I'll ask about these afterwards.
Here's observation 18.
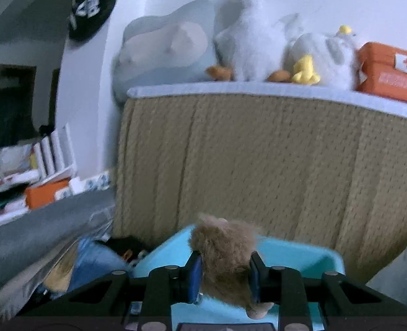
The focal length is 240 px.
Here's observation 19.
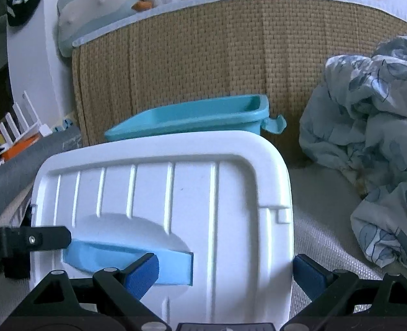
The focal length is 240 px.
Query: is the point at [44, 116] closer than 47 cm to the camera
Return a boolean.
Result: false
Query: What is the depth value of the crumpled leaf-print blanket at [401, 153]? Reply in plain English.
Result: The range from the camera to the crumpled leaf-print blanket at [401, 153] is 21.0 cm.
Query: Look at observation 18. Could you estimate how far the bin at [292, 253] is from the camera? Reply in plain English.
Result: The camera depth at the bin at [292, 253] is 32.2 cm.
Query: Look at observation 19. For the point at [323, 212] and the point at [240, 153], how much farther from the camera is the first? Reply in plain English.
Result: From the camera, the point at [323, 212] is more distant than the point at [240, 153] by 16.5 cm.
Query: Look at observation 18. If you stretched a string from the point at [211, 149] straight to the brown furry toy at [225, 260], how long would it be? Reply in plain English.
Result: Measured in 3D, the distance from the point at [211, 149] to the brown furry toy at [225, 260] is 34.9 cm.
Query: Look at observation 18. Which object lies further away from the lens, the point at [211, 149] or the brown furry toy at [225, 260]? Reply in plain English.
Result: Between the point at [211, 149] and the brown furry toy at [225, 260], the one lying at greater depth is the point at [211, 149].
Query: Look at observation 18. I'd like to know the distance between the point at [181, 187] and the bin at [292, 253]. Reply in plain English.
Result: The estimated distance from the bin at [292, 253] to the point at [181, 187] is 25.8 cm.
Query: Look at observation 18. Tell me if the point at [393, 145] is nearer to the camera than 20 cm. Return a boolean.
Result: false
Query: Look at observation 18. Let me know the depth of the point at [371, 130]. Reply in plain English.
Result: Measured from the camera, the point at [371, 130] is 33.8 cm away.
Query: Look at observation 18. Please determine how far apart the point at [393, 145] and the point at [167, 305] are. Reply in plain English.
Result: Measured in 3D, the distance from the point at [393, 145] to the point at [167, 305] is 43.7 cm.
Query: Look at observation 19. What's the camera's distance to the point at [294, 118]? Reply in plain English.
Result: From where the picture was taken, the point at [294, 118] is about 51.6 cm away.
